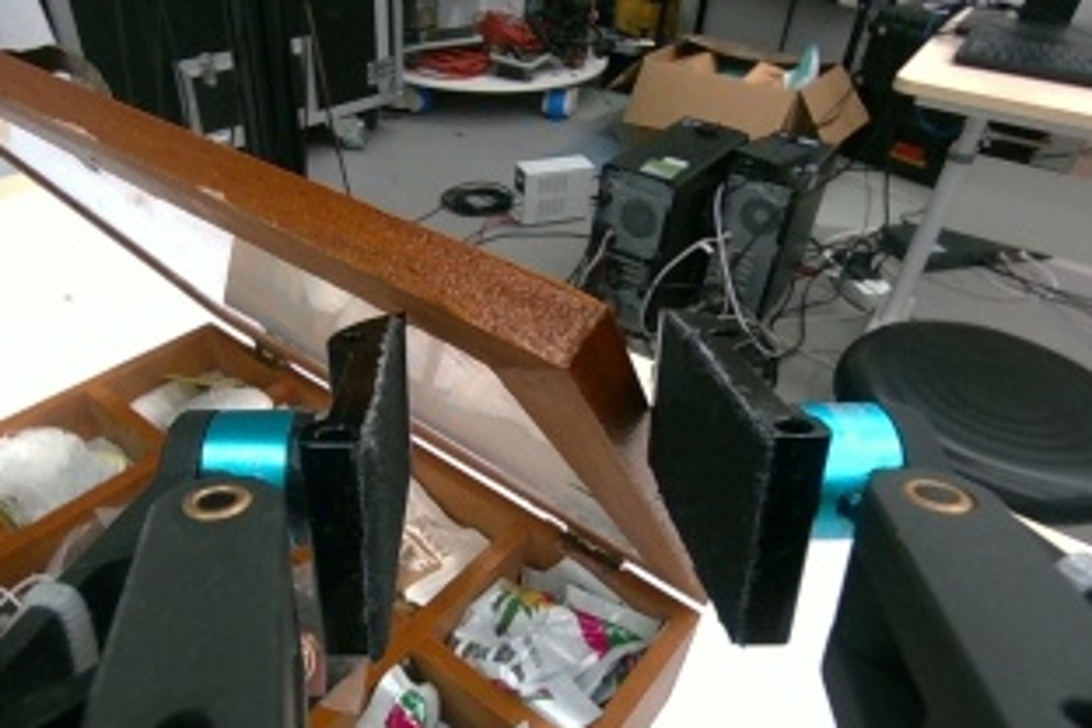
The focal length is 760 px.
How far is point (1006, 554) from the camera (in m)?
0.065
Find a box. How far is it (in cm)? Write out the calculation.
Location: (691, 71)
Endpoints: (638, 79), (858, 99)
Size in pixels = sqrt((858 - 638)**2 + (99 - 79)**2) = 221 px
True size ~ 68.7 cm
Distance from the camera = focal length * true size / size in pixels = 760 * 68.7 / 221 = 236.3 cm
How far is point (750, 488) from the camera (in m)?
0.084
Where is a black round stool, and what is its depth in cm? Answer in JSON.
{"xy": [1041, 432], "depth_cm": 76.4}
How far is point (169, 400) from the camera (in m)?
0.332
